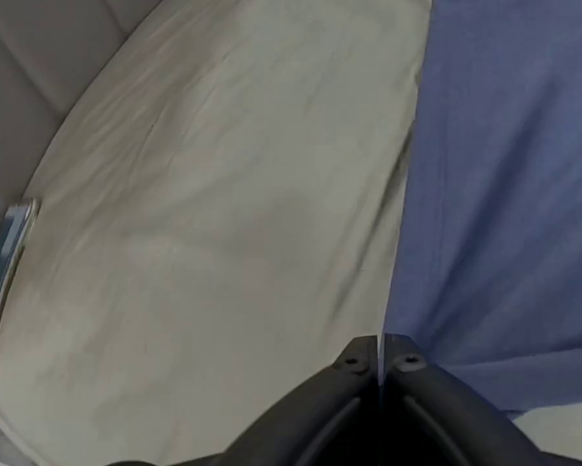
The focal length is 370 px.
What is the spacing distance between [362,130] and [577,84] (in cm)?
15.9

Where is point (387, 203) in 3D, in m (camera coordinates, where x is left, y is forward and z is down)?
(-0.055, 0.205, -0.016)

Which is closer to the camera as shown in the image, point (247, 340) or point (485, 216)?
point (485, 216)

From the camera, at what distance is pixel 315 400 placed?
79mm

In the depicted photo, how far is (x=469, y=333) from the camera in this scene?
0.154 metres

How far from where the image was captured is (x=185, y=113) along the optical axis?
0.312m

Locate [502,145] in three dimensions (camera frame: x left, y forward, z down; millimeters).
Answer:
(-123, 188, -51)

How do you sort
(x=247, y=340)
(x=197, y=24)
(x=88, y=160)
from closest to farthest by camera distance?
1. (x=247, y=340)
2. (x=88, y=160)
3. (x=197, y=24)

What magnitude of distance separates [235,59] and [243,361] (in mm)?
270

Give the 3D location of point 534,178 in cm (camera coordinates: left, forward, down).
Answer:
(-13.5, 17.3, -2.9)

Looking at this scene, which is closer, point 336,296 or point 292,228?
point 336,296

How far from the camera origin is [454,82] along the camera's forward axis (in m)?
0.223

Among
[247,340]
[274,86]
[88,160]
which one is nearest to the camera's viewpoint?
[247,340]

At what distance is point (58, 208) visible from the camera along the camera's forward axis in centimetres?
31.9

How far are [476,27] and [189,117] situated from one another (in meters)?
0.256

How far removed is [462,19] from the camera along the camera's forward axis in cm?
25.2

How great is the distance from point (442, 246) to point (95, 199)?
28.1 centimetres

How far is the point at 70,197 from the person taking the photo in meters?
0.320

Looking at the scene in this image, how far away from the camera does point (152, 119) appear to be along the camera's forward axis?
1.077 ft

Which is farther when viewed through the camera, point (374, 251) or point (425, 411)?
point (374, 251)

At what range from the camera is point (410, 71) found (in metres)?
0.246

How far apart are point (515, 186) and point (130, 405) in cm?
26.1

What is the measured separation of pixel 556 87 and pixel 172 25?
1.486 ft
